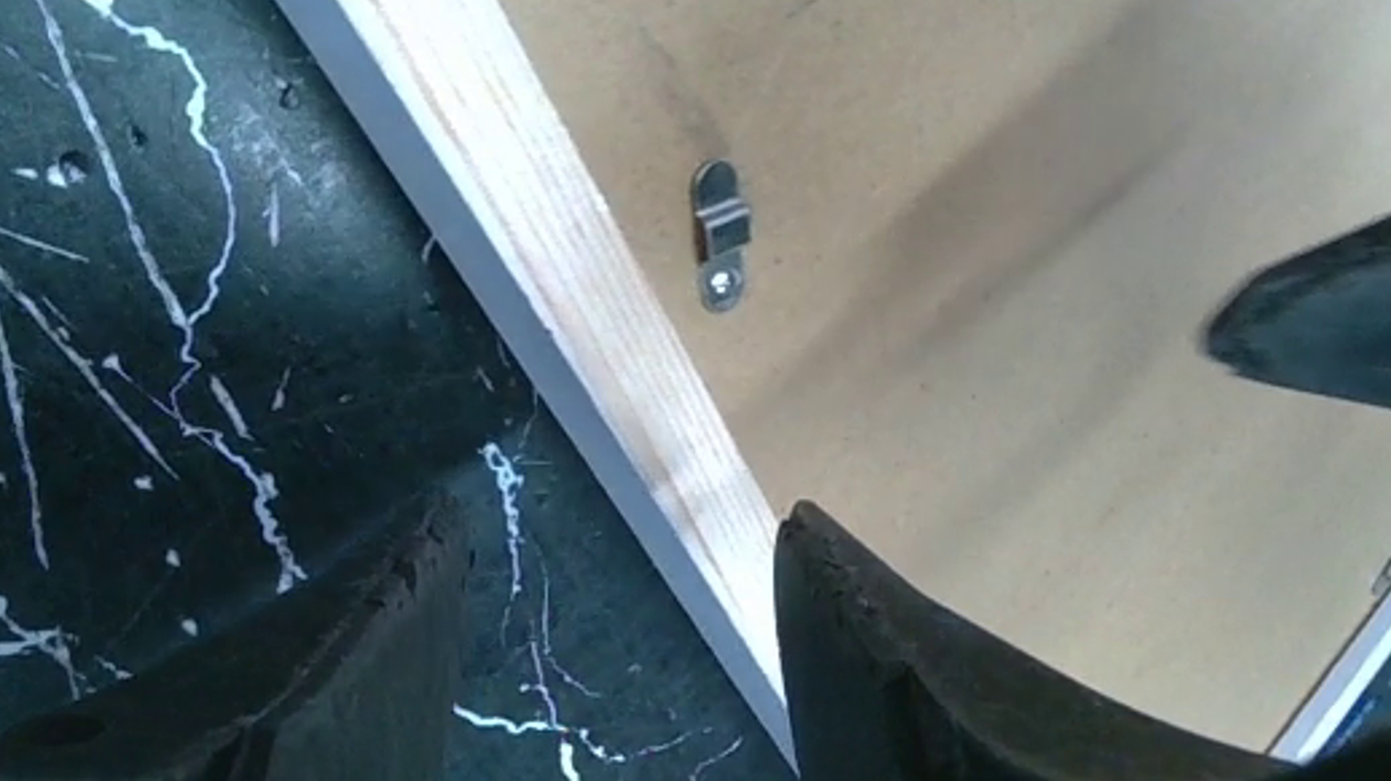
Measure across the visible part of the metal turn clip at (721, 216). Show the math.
True size ≈ 2.2 cm
Opposite edges: (717, 162), (728, 309)
Size in pixels = sqrt((728 - 717)^2 + (309 - 162)^2) = 147 px
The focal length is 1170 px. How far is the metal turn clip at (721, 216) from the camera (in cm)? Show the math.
Distance from the camera = focal length * true size / size in pixels = 1170 * 2.2 / 147 = 17.5 cm
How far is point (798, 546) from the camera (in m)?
0.127
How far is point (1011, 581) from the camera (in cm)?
24.8
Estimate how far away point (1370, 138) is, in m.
0.280
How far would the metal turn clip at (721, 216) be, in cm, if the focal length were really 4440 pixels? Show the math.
Distance from the camera = focal length * true size / size in pixels = 4440 * 2.2 / 147 = 66.4 cm
